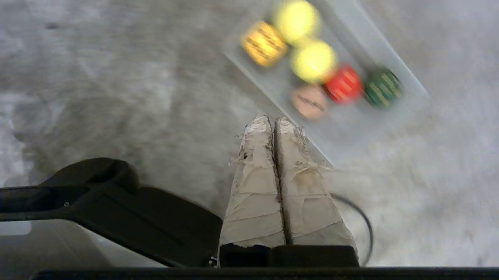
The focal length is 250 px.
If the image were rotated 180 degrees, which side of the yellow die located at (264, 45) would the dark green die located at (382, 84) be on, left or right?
left
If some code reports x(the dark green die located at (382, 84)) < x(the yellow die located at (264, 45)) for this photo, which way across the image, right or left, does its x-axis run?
left
